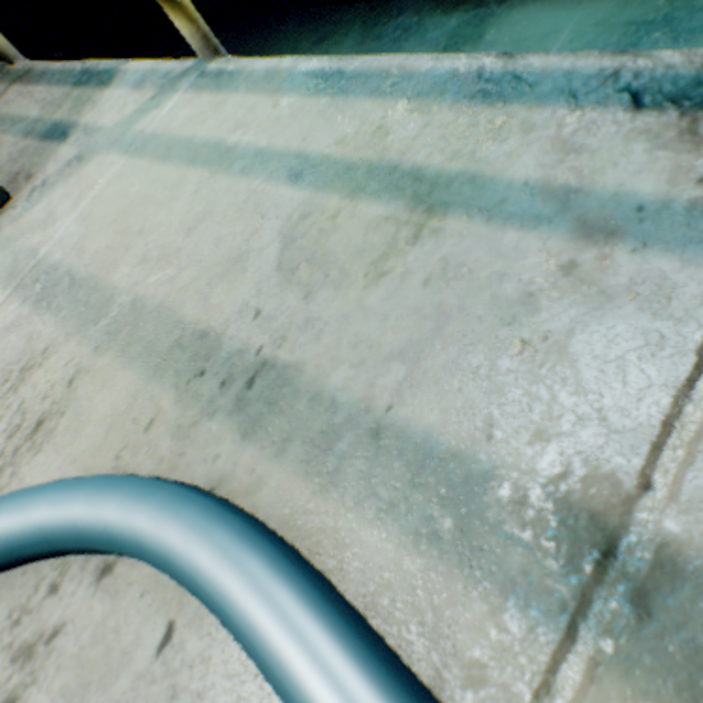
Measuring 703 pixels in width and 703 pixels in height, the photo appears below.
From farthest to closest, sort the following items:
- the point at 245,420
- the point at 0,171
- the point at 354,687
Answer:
1. the point at 0,171
2. the point at 245,420
3. the point at 354,687

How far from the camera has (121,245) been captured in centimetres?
116

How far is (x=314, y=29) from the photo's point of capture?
358 cm

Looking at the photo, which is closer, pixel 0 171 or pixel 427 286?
pixel 427 286

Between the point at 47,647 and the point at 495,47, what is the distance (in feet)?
8.97

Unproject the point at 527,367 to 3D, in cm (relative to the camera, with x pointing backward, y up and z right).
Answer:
(-61, -2, 18)

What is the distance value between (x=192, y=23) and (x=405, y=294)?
98cm

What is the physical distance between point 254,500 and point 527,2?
2.82m

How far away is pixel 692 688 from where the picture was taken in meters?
0.41

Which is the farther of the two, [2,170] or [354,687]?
[2,170]

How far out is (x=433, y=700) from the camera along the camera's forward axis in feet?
1.52

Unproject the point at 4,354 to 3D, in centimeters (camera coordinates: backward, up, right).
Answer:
(-115, 0, -63)

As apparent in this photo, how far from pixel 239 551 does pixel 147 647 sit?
191 millimetres

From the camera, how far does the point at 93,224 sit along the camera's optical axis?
1265 mm

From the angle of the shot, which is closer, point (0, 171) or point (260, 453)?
point (260, 453)

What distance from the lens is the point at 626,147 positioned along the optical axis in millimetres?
697

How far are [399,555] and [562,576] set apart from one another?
15cm

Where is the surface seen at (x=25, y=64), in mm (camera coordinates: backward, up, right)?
(-2166, 991, -1118)

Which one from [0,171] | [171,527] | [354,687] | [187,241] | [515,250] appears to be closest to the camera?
[354,687]

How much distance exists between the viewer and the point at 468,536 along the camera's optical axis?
0.55 meters

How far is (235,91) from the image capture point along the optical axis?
1279 millimetres

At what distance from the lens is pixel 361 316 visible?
764 mm

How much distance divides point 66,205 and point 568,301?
1.17 metres
